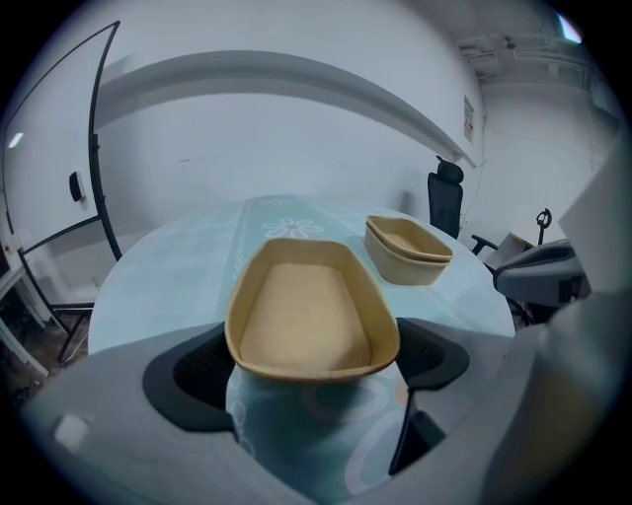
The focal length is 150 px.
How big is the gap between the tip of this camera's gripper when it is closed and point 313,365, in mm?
38

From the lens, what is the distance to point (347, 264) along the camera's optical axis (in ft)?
0.51

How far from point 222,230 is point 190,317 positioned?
0.897 ft

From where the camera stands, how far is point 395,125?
890mm

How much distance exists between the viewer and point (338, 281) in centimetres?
15.4

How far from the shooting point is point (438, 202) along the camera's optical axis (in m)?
0.90

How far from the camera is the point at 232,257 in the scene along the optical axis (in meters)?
0.24

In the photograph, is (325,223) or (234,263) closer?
(234,263)

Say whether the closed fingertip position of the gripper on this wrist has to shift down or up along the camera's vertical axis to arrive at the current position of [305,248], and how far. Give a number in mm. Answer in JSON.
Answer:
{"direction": "up", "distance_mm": 56}

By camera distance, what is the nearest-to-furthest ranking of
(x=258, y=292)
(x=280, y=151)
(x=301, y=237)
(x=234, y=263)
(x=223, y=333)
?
1. (x=223, y=333)
2. (x=258, y=292)
3. (x=234, y=263)
4. (x=301, y=237)
5. (x=280, y=151)

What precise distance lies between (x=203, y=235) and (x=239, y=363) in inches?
14.51

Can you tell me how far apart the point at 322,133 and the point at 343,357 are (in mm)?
1023

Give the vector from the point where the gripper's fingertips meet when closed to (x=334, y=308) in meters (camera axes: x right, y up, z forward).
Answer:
(0.010, 0.000, 0.022)

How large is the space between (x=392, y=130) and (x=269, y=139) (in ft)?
3.10

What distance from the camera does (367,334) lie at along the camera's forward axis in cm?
11.1

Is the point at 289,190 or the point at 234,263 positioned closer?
the point at 234,263

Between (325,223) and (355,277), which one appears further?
(325,223)

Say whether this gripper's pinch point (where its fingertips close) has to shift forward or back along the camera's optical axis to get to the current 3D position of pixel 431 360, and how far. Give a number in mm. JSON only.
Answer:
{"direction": "back", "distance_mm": 61}

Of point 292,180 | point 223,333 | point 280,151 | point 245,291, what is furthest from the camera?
point 292,180

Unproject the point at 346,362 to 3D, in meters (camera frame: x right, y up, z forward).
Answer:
(0.024, -0.087, 0.099)

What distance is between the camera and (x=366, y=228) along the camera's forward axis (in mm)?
281

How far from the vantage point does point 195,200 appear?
2.168 feet

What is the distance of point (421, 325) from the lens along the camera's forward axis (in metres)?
0.07

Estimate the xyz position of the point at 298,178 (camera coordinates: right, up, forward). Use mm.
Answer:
(-97, 434, 839)

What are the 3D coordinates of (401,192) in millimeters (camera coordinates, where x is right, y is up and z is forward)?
(806, 537, 1229)

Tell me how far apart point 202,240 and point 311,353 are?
0.34 m

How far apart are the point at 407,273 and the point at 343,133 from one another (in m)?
0.99
